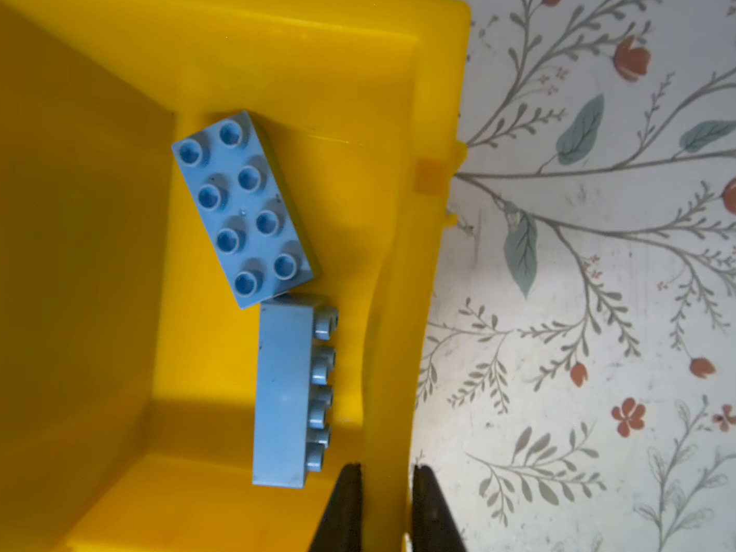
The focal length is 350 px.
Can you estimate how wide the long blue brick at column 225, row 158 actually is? 0.034 metres
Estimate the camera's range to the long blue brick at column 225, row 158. 0.128 metres
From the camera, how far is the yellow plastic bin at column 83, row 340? 0.118 metres
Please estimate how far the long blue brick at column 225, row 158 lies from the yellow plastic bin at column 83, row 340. 0.075 metres
